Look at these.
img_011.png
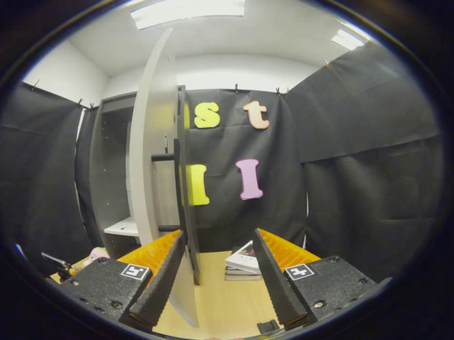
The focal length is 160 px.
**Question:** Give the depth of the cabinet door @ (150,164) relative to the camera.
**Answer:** Approx. 16.1cm.

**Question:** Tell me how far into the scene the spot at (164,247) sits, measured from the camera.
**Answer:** Approx. 10.6cm.

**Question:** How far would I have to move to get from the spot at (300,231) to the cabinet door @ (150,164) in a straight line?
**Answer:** Approx. 119.3cm.

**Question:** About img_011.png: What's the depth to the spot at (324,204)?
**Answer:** Approx. 82.3cm.

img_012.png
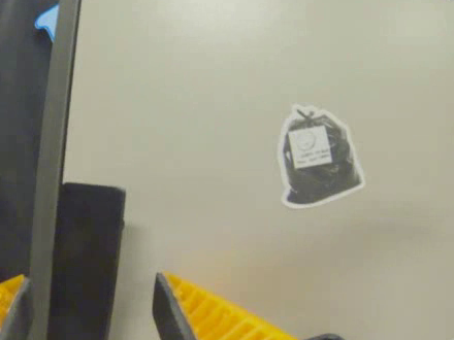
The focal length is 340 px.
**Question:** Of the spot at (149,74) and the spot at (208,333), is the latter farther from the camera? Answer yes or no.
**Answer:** No.

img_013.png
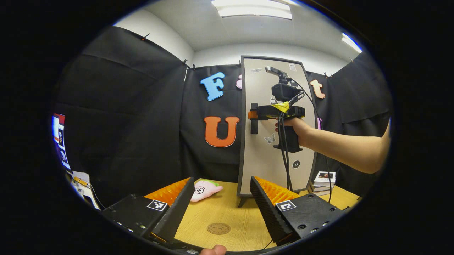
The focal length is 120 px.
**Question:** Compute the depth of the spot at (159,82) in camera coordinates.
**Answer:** Approx. 77.4cm.

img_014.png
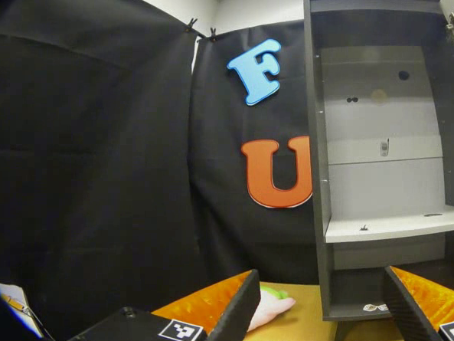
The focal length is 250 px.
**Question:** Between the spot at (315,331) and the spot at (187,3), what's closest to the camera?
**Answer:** The spot at (315,331).

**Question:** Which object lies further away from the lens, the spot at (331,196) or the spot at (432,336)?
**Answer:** The spot at (331,196).

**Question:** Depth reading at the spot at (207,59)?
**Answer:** Approx. 111.0cm.

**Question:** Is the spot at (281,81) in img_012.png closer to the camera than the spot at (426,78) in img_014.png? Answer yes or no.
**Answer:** Yes.

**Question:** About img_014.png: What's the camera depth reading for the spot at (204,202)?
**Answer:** Approx. 101.6cm.

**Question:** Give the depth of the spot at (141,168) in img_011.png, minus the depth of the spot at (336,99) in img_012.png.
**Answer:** -3.5cm.

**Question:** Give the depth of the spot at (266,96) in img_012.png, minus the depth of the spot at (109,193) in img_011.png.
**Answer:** -37.0cm.

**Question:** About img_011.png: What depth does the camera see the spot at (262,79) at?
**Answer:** Approx. 117.5cm.

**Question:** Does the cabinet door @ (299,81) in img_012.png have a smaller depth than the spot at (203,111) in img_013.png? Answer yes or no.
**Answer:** Yes.

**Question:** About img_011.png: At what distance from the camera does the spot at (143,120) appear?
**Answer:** Approx. 13.6cm.

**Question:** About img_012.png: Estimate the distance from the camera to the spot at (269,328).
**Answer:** Approx. 10.6cm.

